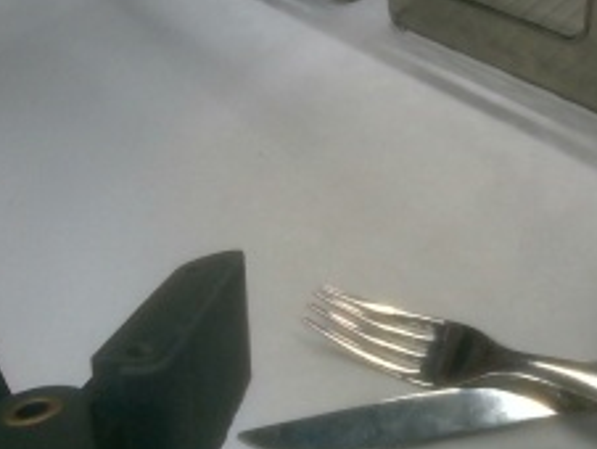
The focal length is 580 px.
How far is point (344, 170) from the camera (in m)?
0.247
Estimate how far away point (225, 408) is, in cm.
8.7
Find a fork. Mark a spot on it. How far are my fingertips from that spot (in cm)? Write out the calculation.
Where the fingertips would meet: pixel (419, 282), depth ≈ 11.2 cm
Fork: pixel (431, 349), depth ≈ 19.0 cm
Forward = object depth - fingertip depth = 19.0 - 11.2 = 7.8 cm
Right of the fingertips ≈ 1.0 cm
Down from the fingertips ≈ 2.7 cm
Straight-line distance = sqrt(forward^2 + right^2 + down^2) = sqrt(7.8^2 + 1.0^2 + 2.7^2) = 8.3 cm
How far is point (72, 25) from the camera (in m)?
0.357
